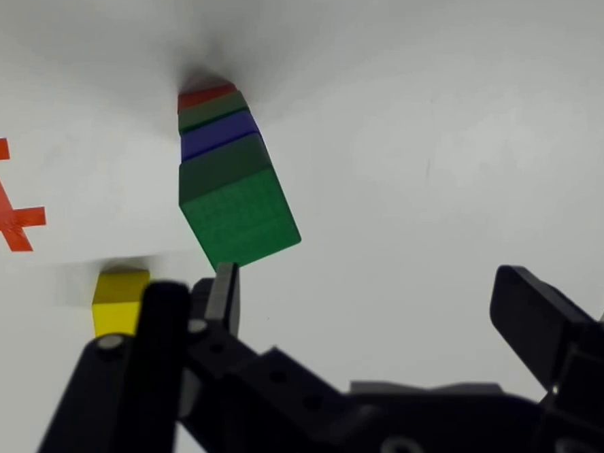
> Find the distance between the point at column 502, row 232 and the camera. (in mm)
Around 558mm.
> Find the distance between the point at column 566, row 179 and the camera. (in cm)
54cm or so.
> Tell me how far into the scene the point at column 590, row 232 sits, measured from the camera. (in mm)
Depth: 590mm.
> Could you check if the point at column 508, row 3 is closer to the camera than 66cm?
yes
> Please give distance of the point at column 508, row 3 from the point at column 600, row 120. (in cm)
It comes to 18cm.
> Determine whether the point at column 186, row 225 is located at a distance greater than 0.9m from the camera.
no
